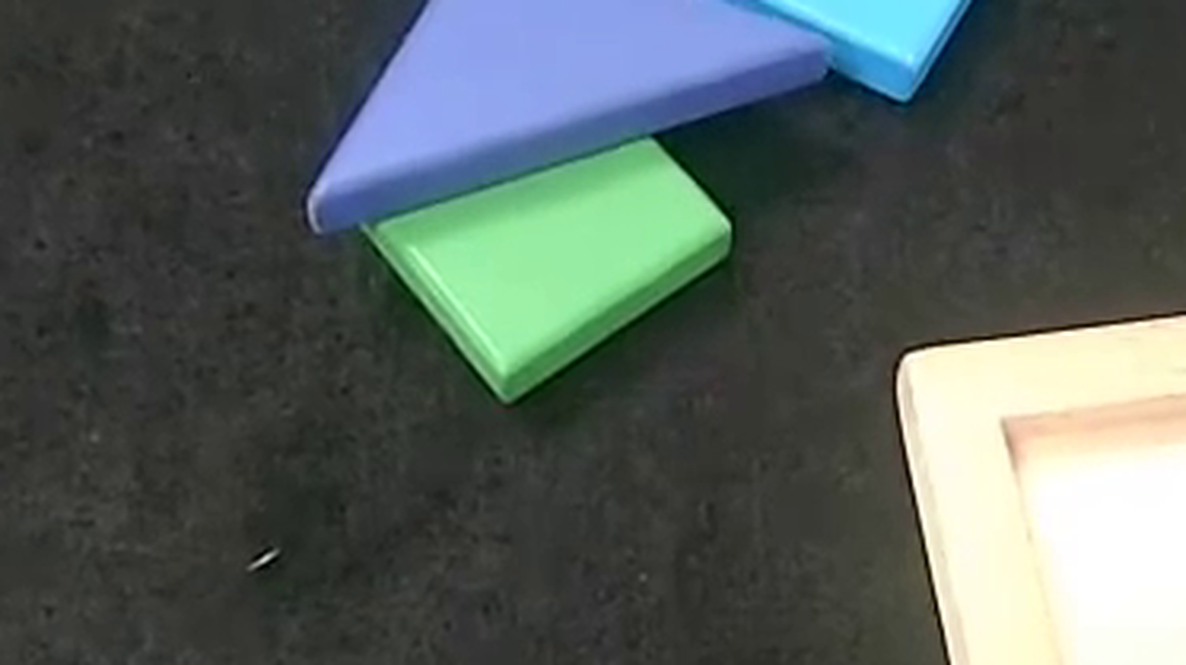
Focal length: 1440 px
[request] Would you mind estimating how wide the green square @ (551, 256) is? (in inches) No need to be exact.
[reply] About 1 in
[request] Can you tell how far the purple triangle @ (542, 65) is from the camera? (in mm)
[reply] About 172 mm
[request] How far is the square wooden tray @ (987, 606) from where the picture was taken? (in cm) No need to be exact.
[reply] About 16 cm
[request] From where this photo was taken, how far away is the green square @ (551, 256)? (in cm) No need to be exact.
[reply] About 17 cm
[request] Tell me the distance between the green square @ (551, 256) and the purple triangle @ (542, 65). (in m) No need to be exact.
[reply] About 0.02 m
